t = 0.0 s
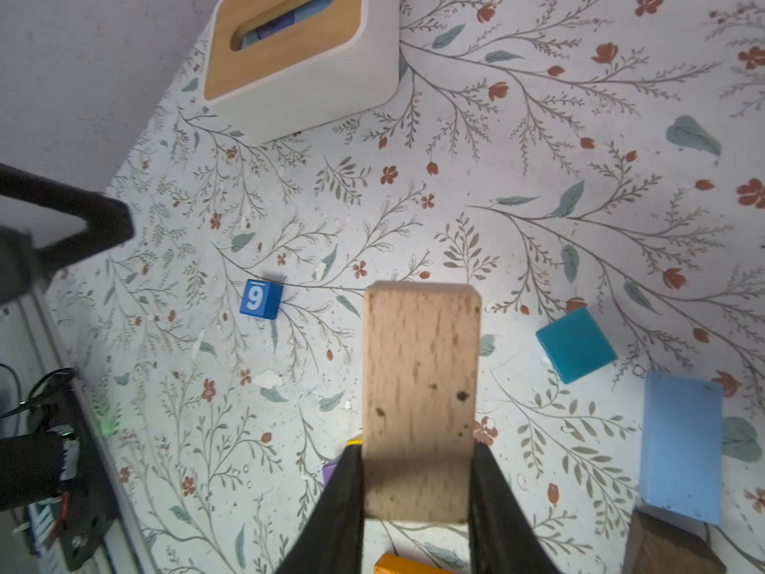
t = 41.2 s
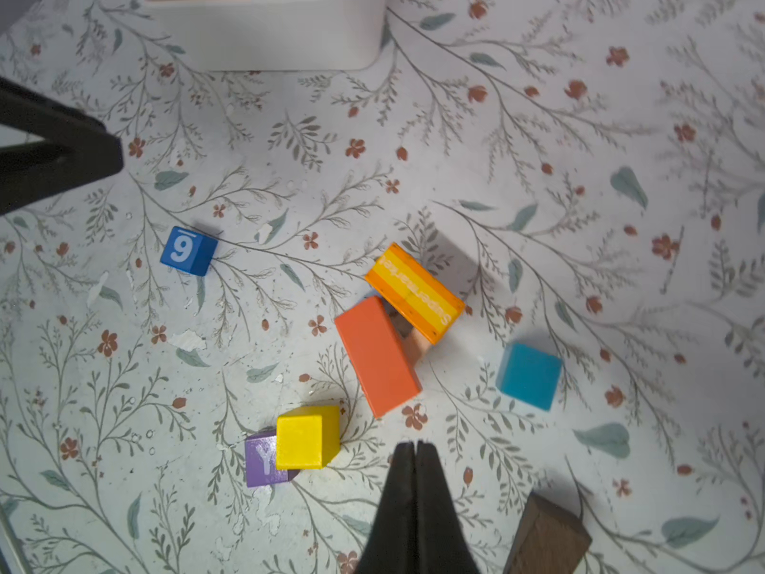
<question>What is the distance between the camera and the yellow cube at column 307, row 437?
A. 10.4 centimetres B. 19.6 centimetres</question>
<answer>B.</answer>
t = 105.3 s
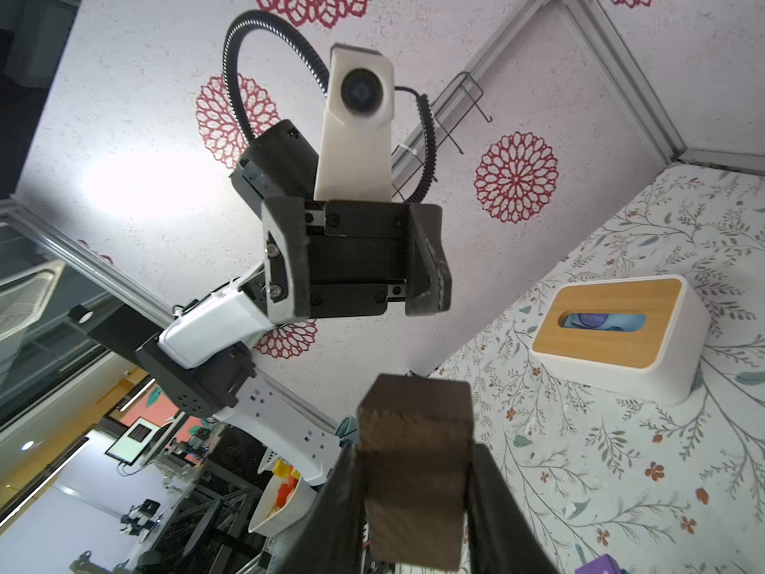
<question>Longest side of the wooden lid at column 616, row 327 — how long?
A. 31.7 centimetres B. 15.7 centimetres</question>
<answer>B.</answer>
